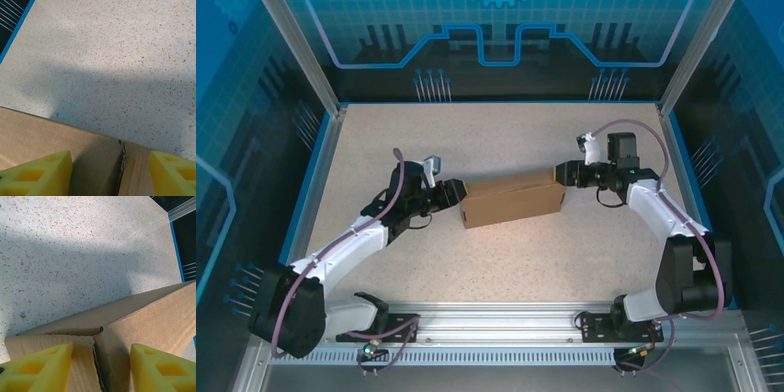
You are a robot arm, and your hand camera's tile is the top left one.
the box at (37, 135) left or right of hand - Left
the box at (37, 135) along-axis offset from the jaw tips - 3.6 cm
